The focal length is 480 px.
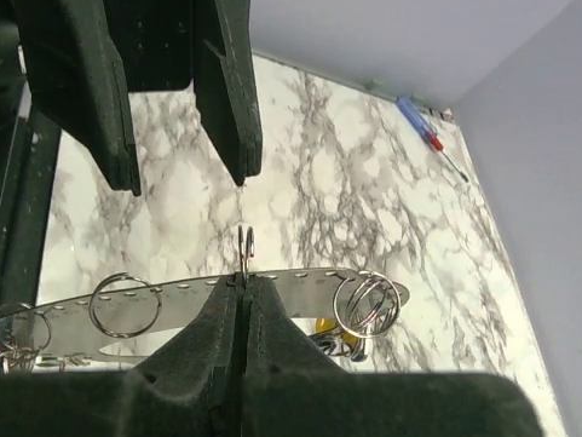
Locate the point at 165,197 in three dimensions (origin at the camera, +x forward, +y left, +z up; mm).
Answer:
(533, 143, 23)

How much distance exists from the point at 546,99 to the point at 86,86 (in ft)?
2.821

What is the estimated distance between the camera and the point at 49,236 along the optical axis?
44.6 cm

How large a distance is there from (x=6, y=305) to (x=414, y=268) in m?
0.513

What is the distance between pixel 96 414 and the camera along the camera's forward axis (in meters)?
0.031

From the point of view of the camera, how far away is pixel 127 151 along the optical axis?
0.120 meters

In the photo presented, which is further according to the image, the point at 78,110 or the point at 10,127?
the point at 10,127

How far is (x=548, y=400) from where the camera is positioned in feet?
2.293

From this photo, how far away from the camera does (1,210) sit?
0.436m

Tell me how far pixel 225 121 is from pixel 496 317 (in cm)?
69.8

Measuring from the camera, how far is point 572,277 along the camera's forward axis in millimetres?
731

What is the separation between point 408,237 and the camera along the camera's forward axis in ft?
2.330

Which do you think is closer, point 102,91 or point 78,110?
point 102,91

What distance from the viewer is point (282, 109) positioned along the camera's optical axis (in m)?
0.705

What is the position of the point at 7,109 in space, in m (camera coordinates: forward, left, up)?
(0.443, 0.273, 0.105)

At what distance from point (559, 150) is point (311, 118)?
1.339ft

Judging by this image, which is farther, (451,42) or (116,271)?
(451,42)

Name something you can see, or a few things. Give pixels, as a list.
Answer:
- small ring [245,248]
